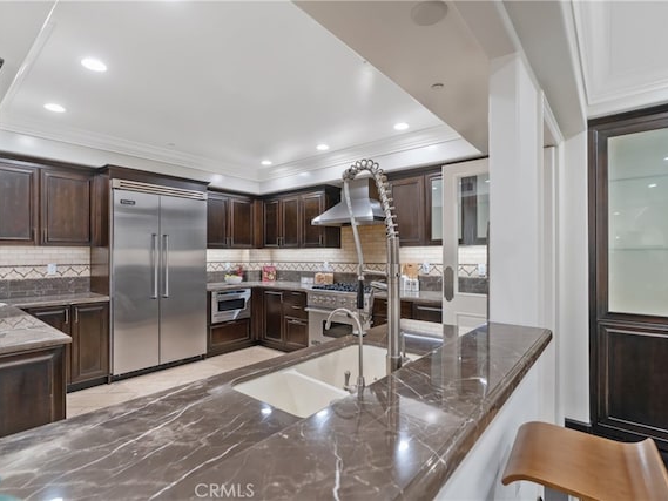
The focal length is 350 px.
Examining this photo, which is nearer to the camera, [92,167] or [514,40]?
[514,40]

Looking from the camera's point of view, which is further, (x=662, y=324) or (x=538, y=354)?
(x=662, y=324)

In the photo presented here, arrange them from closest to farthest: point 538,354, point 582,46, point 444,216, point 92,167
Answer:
point 538,354 < point 582,46 < point 444,216 < point 92,167

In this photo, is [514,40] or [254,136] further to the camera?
[254,136]

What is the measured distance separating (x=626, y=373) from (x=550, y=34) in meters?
2.48

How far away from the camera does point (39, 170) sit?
143 inches

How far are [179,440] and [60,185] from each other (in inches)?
162

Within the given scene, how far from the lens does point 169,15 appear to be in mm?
1938

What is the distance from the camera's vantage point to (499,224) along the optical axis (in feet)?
5.14

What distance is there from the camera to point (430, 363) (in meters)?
1.06

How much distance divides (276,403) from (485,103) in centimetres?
192

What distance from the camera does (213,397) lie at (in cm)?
105

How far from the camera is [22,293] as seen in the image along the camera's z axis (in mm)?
3748

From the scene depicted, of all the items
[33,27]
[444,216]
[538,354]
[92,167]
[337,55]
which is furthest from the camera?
[92,167]

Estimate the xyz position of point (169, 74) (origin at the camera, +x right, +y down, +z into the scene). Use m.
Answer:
(-1.20, -1.28, 2.57)

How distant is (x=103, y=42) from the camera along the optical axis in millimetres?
2188

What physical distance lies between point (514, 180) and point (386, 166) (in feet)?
9.01

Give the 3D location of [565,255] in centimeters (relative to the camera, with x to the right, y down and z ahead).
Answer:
(181, 4, 277)

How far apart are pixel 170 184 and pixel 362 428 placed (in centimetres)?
428

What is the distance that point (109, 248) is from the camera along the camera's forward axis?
12.3ft

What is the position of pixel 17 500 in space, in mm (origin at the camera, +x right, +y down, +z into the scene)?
(-473, 373, 528)

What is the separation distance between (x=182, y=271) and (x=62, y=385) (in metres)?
2.38

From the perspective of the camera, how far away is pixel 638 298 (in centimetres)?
259
